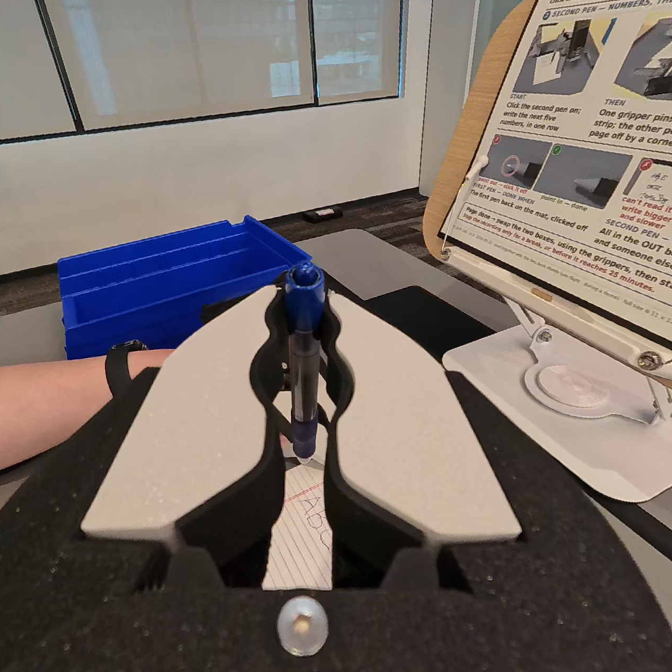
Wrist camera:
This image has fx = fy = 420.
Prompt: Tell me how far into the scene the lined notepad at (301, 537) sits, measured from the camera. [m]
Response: 0.322

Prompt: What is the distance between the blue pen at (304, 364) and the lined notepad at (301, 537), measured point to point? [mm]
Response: 234

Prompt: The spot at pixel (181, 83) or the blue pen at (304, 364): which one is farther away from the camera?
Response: spot at pixel (181, 83)

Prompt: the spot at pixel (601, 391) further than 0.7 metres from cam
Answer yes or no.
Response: No

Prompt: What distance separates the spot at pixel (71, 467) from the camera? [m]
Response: 0.068

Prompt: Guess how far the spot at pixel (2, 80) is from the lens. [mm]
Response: 2081

